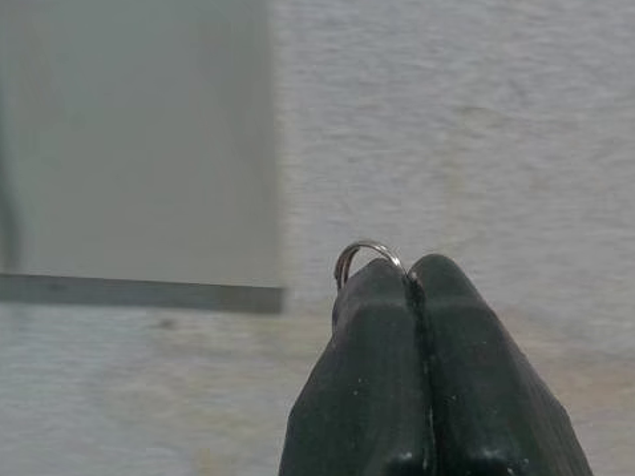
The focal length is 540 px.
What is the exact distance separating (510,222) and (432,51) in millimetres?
47

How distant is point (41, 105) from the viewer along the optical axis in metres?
0.145

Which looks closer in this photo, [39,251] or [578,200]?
[578,200]

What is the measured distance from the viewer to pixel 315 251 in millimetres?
149

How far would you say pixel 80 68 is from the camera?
0.138 metres

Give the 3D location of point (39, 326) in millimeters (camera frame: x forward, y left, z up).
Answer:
(180, 89, -28)

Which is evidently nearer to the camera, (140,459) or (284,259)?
(284,259)

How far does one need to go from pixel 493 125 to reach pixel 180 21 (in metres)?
0.078

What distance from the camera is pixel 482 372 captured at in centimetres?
6.3

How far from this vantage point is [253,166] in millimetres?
142

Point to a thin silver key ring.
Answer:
[367,253]

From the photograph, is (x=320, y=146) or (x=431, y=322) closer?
(x=431, y=322)

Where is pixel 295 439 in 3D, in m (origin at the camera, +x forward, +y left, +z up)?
(0.062, 0.002, -0.023)

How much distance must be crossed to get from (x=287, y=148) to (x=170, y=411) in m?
0.103

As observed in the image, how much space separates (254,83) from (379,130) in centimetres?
3.2

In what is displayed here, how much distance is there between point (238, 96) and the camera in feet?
0.443

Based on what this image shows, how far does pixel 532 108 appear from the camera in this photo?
125mm

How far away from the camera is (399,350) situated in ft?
0.219
